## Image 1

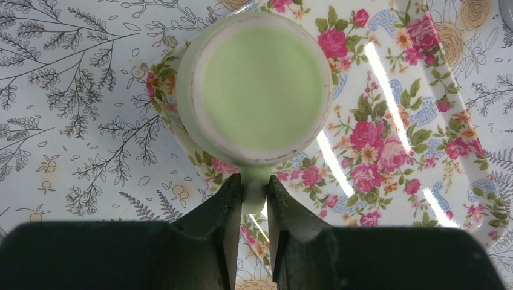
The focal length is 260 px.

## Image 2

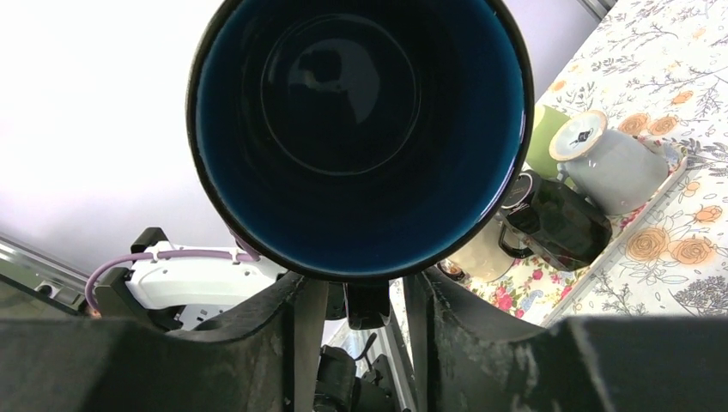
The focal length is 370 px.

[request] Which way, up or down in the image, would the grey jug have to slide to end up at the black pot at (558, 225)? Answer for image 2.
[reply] Down
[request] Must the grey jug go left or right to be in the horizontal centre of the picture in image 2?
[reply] Left
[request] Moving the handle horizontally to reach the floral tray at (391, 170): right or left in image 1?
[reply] Right
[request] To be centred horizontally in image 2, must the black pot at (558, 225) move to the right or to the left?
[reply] Left
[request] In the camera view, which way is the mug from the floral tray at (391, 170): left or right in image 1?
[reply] Left
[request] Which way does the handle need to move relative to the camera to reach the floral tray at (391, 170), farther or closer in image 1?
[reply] Farther
